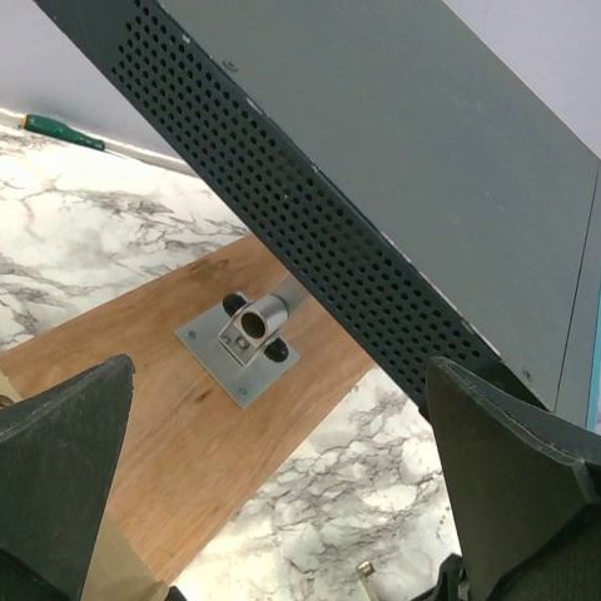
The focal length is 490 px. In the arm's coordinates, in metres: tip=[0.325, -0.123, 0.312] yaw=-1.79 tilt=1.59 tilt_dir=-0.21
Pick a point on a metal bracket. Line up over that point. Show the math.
Metal bracket: pixel (237, 341)
Going straight down, the gripper lands at: (89, 568)
Offset right in the image ≈ 0.081 m
Offset up in the image ≈ 0.209 m
Image right, in the arm's axes = (cos(yaw), sin(yaw)) = (cos(-1.79), sin(-1.79)) = (-0.217, -0.976)
Image up, in the arm's axes = (-sin(yaw), cos(yaw)) = (0.976, -0.217)
Move = offset right × image right + offset up × image up = 0.081 × (-0.217, -0.976) + 0.209 × (0.976, -0.217) = (0.186, -0.124) m
Goal = tip + move = (0.325, -0.123) + (0.186, -0.124) = (0.511, -0.247) m
Distance to move = √(0.186² + (-0.124)²) = 0.224 m
Lined up to begin with (within 0.02 m)? 0.224 ≥ 0.02, so no
